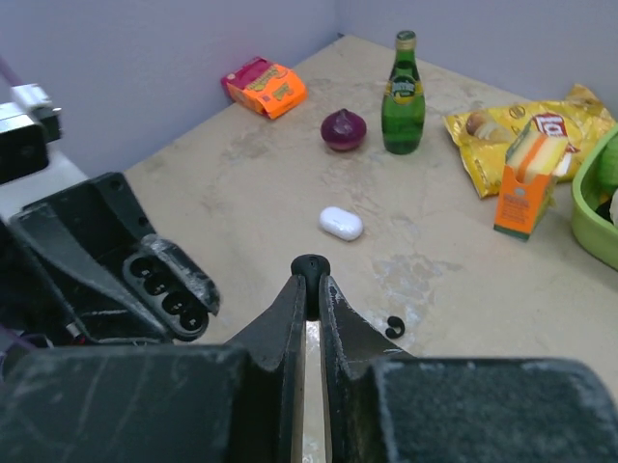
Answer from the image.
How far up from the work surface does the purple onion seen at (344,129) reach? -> Roughly 2.2 inches
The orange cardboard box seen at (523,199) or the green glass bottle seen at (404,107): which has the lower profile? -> The orange cardboard box
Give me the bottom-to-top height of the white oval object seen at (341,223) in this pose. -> Roughly 1.0 inches
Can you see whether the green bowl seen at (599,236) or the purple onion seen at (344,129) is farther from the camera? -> The purple onion
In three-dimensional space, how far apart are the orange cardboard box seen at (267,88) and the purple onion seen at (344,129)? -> Roughly 8.3 inches
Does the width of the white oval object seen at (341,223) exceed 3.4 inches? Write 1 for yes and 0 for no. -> 0
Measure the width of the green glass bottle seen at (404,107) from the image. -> Roughly 2.2 inches
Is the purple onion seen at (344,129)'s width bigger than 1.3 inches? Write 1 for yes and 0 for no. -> 1
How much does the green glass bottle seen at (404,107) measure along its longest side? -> Roughly 7.2 inches
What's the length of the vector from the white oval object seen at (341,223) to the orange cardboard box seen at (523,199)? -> Roughly 9.0 inches
